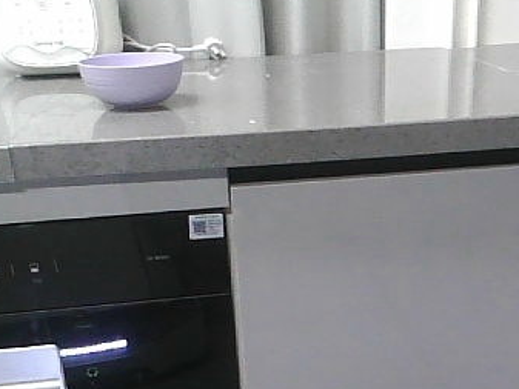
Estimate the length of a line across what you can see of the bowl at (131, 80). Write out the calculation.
Actual span ≈ 11.7 cm
Endpoints: (83, 80), (179, 80)
Span in pixels = 179 − 83 = 96 px
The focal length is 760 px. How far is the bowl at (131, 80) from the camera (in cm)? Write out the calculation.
Distance from the camera = focal length × actual span ÷ span in pixels = 760 × 11.7 ÷ 96 = 92.6 cm
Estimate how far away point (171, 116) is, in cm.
94.8
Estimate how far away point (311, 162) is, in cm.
89.0
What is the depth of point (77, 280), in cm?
91.2
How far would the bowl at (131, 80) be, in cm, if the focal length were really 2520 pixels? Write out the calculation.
Distance from the camera = focal length × actual span ÷ span in pixels = 2520 × 11.7 ÷ 96 = 307.1 cm
